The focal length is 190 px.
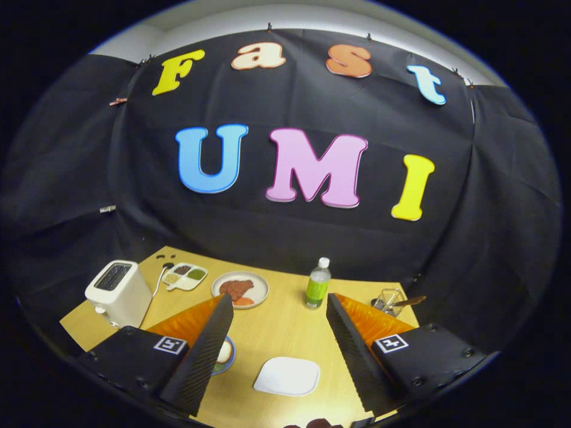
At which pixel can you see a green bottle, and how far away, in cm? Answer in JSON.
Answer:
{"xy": [317, 285], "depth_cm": 50.1}

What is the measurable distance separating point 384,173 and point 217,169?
25.30 inches

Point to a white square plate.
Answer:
(286, 376)

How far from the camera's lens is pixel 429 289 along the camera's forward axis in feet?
2.332

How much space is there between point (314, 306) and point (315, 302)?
0.84 inches

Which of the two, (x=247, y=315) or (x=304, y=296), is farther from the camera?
(x=304, y=296)

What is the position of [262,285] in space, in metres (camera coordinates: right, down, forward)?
(-0.084, 0.293, 0.649)

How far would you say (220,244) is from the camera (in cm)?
83.2

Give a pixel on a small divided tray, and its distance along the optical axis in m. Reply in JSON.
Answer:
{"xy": [185, 276], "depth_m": 0.640}

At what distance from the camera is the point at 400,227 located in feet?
2.294

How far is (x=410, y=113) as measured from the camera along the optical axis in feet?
1.820

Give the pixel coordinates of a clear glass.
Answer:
[389,301]

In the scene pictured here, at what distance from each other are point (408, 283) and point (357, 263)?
0.356m

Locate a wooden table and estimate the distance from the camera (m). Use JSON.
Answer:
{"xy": [284, 327], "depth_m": 0.468}

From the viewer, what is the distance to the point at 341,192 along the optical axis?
0.685 metres

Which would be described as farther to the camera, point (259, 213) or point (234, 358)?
point (259, 213)

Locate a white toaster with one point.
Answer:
[118, 292]

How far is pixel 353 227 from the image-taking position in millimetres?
721

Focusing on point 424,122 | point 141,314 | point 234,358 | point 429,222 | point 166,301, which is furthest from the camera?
point 429,222

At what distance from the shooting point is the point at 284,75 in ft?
1.883

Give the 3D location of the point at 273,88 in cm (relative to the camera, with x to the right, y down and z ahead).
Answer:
(-4.2, -55.4, 59.8)

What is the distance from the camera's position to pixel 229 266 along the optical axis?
2.545ft

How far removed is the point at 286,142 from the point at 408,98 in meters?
0.566
